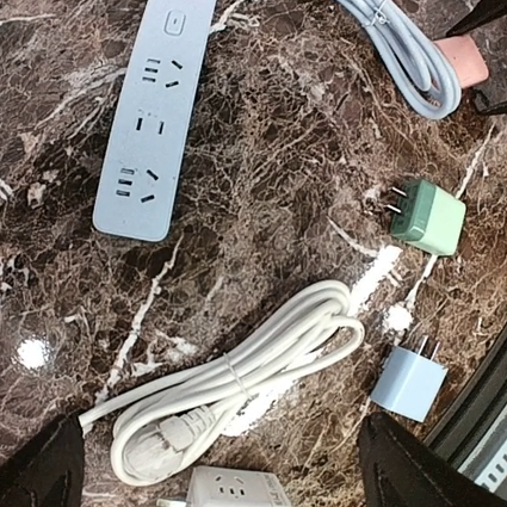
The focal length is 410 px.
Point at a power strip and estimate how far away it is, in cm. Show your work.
Pixel: (150, 122)
Edges: (119, 100), (189, 115)
Size in pixels = sqrt((189 - 119)**2 + (115 - 100)**2) = 72 px
True size ~ 4.2 cm
Distance = focal length * true size / size in pixels = 410 * 4.2 / 72 = 23.9 cm
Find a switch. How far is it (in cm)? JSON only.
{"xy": [174, 23], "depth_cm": 23.5}
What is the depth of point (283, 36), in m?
0.273
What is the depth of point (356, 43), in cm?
28.0
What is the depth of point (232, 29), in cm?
27.0
